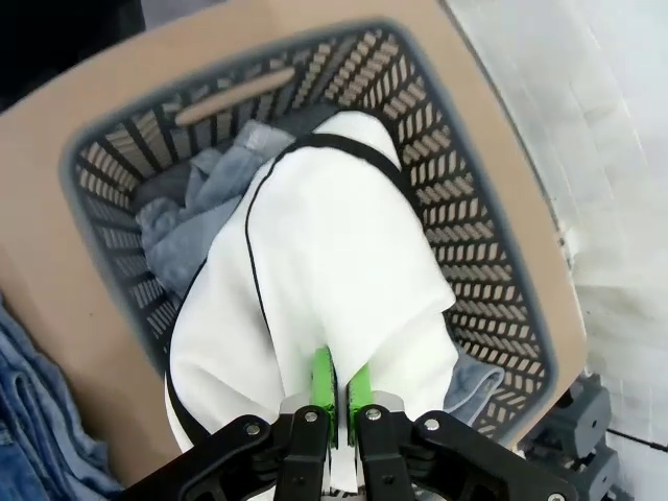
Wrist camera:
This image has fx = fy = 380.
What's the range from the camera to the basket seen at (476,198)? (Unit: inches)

I'd say 9.4 inches.

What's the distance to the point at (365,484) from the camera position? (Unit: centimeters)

Roughly 7.6 centimeters from the viewpoint.

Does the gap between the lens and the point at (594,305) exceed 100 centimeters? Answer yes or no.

yes

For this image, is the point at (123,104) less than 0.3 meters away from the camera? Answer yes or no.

yes

